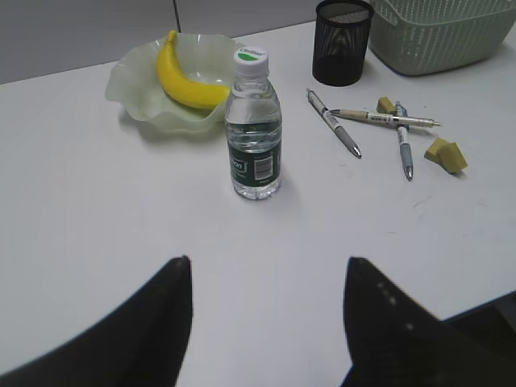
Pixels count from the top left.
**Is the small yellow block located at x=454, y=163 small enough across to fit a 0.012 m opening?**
No

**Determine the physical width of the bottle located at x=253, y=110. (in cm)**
Around 5.6 cm, I'd say.

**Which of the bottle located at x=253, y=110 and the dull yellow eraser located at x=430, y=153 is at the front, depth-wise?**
The bottle is closer to the camera.

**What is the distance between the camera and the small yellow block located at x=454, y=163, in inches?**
Approximately 18.1 in.

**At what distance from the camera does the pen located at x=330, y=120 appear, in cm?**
Its depth is about 53.2 cm.

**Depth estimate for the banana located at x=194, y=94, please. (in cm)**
Roughly 54.0 cm from the viewpoint.

